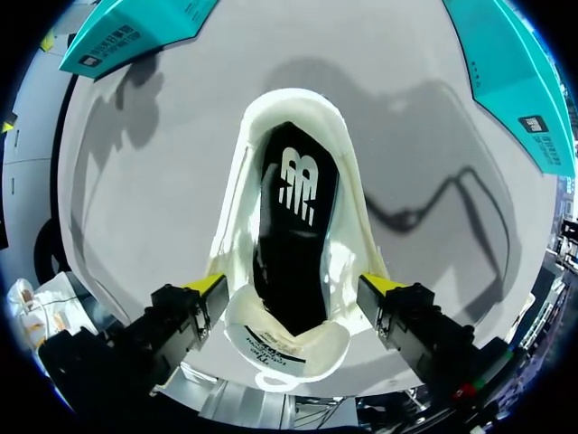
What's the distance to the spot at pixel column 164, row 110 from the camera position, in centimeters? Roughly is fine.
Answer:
I'd estimate 19 centimeters.
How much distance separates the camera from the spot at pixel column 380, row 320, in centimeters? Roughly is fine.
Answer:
Somewhere near 7 centimeters.
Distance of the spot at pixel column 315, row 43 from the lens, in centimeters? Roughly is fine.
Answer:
16 centimeters or so.
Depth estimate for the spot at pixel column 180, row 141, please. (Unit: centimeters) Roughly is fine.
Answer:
19 centimeters, roughly.
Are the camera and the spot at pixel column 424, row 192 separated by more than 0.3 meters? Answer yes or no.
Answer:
No
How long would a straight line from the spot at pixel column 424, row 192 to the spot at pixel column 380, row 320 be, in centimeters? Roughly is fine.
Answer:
It comes to 17 centimeters.
